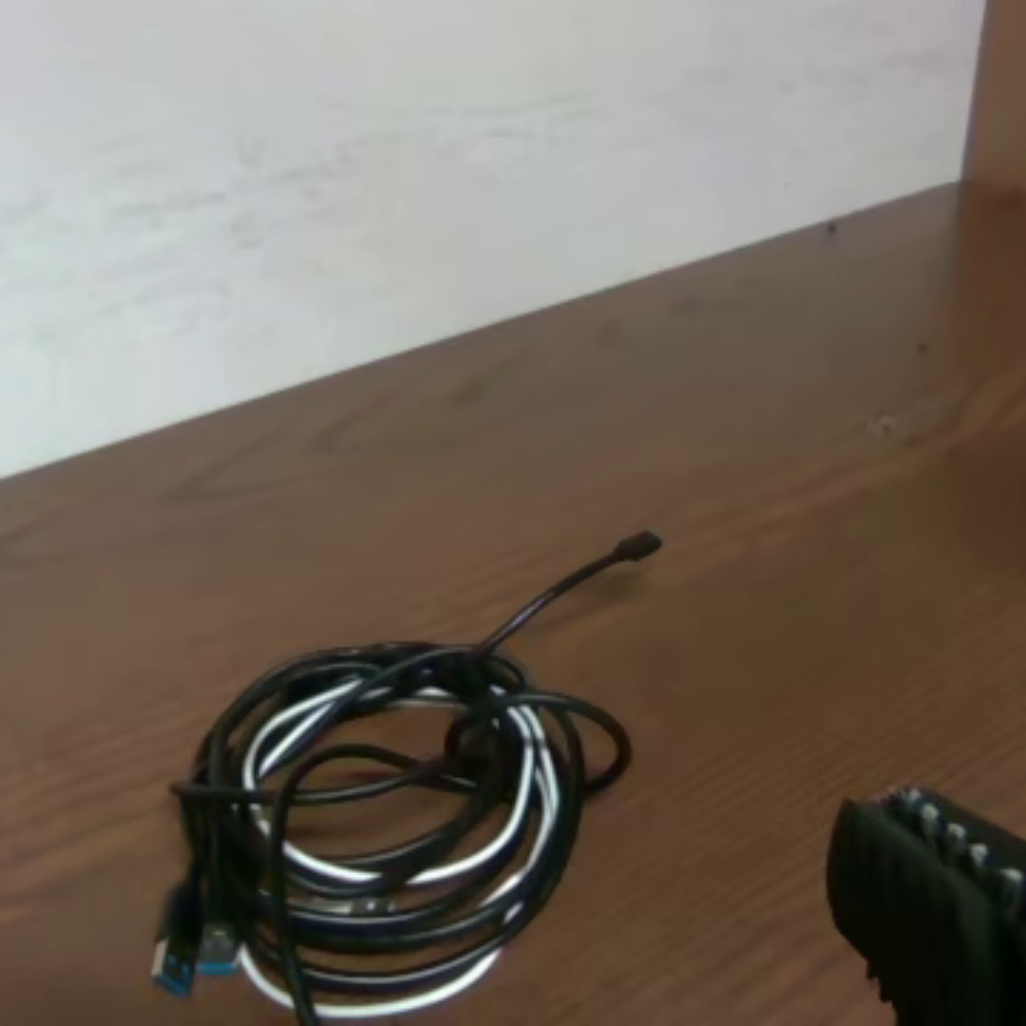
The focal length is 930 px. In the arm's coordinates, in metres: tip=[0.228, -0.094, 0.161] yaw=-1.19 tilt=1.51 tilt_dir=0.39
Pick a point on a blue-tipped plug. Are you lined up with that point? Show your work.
Blue-tipped plug: at (186, 973)
Spot straight below the gripper: below the image
Error right in the image ≈ -0.085 m
Error up in the image ≈ 0.104 m
Image right, in the arm's axes = (cos(yaw), sin(yaw)) = (cos(-1.19), sin(-1.19)) = (0.372, -0.928)
Image up, in the arm's axes = (-sin(yaw), cos(yaw)) = (0.928, 0.372)
Move = error right × image right + error up × image up = -0.085 × (0.372, -0.928) + 0.104 × (0.928, 0.372) = (0.065, 0.118) m
New position = tip + move = (0.228, -0.094) + (0.065, 0.118) = (0.293, 0.024) m
Length of the move = √(0.065² + 0.118²) = 0.135 m
Lined up (within 0.02 m)? 0.135 ≥ 0.02, so no
